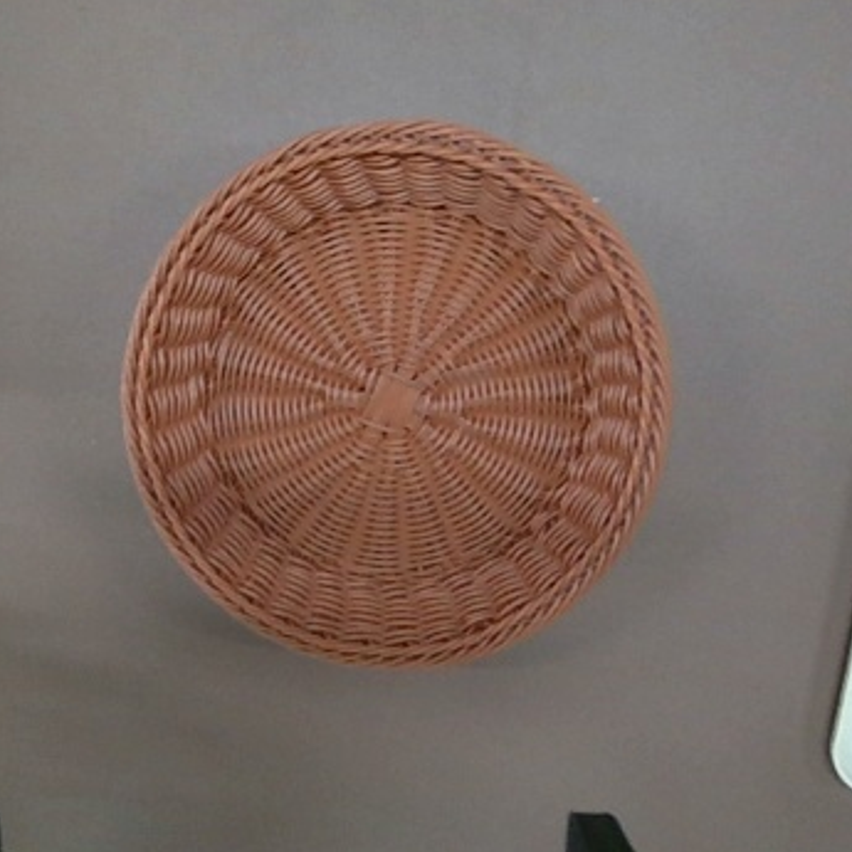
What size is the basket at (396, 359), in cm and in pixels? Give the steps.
Actual size ≈ 29.0 cm
Edges: (124, 413), (668, 374)
Apparent size = √((668 − 124)² + (413 − 374)²) = 545 px
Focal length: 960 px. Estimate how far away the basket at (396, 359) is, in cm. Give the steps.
Distance = focal length × actual size / apparent size = 960 × 29.0 / 545 = 51.1 cm
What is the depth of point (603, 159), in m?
0.530
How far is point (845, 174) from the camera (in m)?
0.526
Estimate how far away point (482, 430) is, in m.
0.554
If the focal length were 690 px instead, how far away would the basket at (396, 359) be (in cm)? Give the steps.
Distance = focal length × actual size / apparent size = 690 × 29.0 / 545 = 36.7 cm
